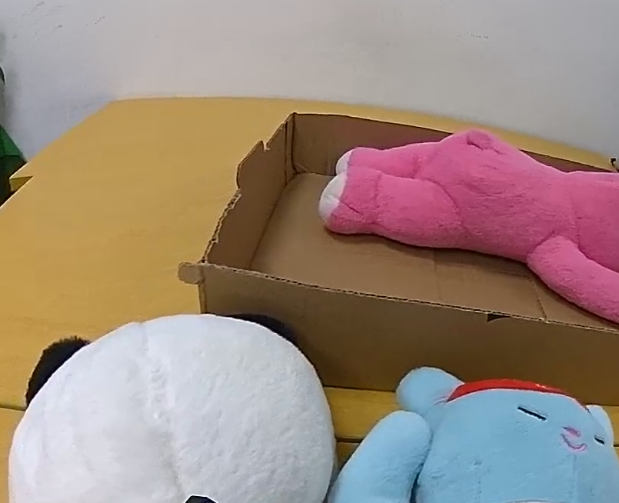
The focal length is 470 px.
Prompt: I'd like to know which is nearer the camera: the point at column 111, row 68 or the point at column 181, row 351.
Response: The point at column 181, row 351, I think.

Prompt: is the point at column 340, row 341 further away than 18 cm from cam
Response: yep

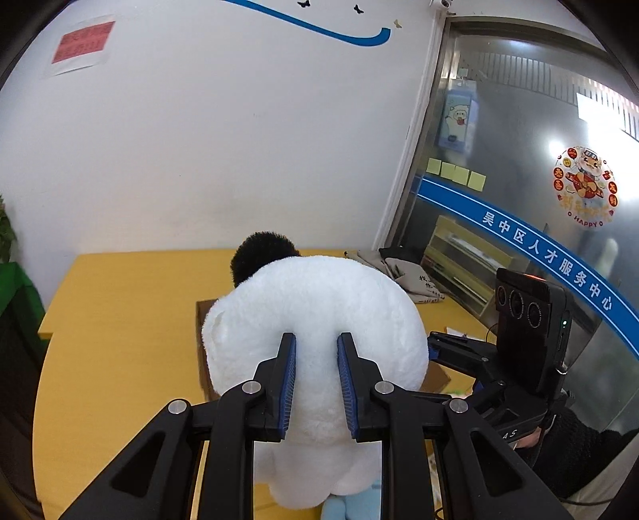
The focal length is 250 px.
Prompt: I'd like to know which is nearer the camera: the point at column 368, row 181 or the point at column 260, row 410.
Response: The point at column 260, row 410, I think.

Prompt: is the point at column 345, row 201 further away than 58 cm from cam
Response: yep

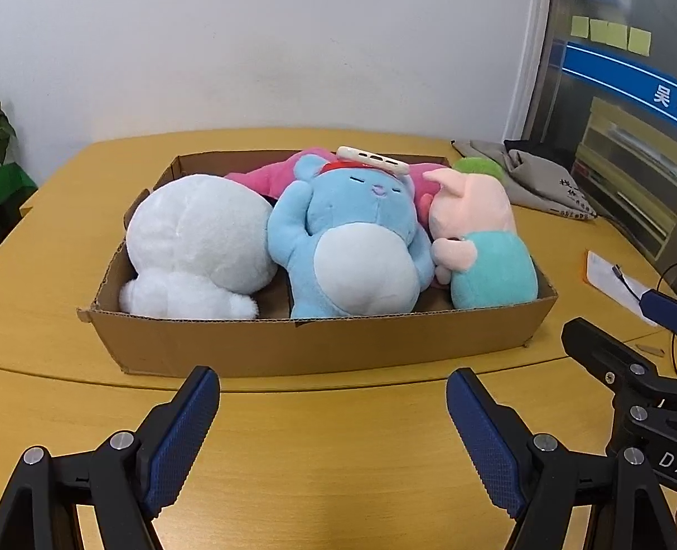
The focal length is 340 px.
Prompt: I'd like to know which is nearer the camera: the point at column 166, row 23 or the point at column 518, row 401.
Response: The point at column 518, row 401, I think.

Prompt: is the point at column 338, row 304 further away than 18 cm from cam
Response: yep

